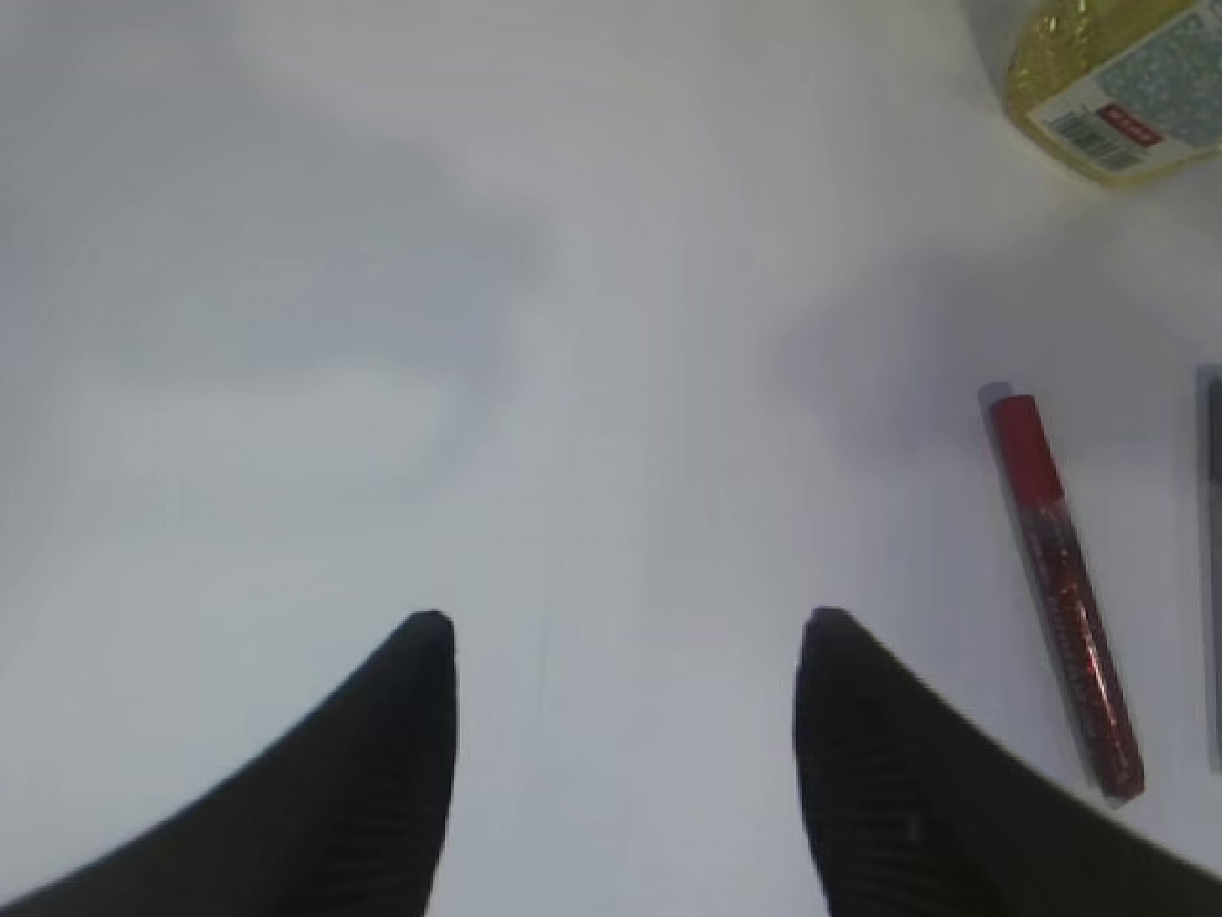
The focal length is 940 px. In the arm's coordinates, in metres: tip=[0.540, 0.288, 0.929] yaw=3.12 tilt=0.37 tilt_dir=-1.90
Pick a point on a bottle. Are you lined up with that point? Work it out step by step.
Bottle: at (1114, 85)
Where the gripper would land: (557, 526)
Gap right in the image ≈ 0.144 m
Gap up in the image ≈ 0.122 m
Image right, in the arm's axes = (cos(yaw), sin(yaw)) = (cos(3.12), sin(3.12)) = (-1.000, 0.022)
Image up, in the arm's axes = (-sin(yaw), cos(yaw)) = (-0.022, -1.000)
Move = gap right * image right + gap up * image up = 0.144 * (-1.000, 0.022) + 0.122 * (-0.022, -1.000) = (-0.147, -0.119) m
Goal = tip + move = (0.540, 0.288) + (-0.147, -0.119) = (0.393, 0.169) m
Length of the move = sqrt((-0.147)^2 + (-0.119)^2) = 0.189 m
Lined up (within 0.02 m)? 0.189 >= 0.02, so no
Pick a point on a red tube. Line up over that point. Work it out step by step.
Red tube: at (1051, 539)
Where the gripper would land: (557, 526)
Gap right in the image ≈ 0.147 m
Gap up in the image ≈ -0.003 m
Image right, in the arm's axes = (cos(yaw), sin(yaw)) = (cos(3.12), sin(3.12)) = (-1.000, 0.022)
Image up, in the arm's axes = (-sin(yaw), cos(yaw)) = (-0.022, -1.000)
Move = gap right * image right + gap up * image up = 0.147 * (-1.000, 0.022) + (-0.003) * (-0.022, -1.000) = (-0.147, 0.006) m
Goal = tip + move = (0.540, 0.288) + (-0.147, 0.006) = (0.393, 0.294) m
Length of the move = sqrt((-0.147)^2 + 0.006^2) = 0.147 m
Lined up before the move (within 0.02 m)? 0.147 >= 0.02, so no
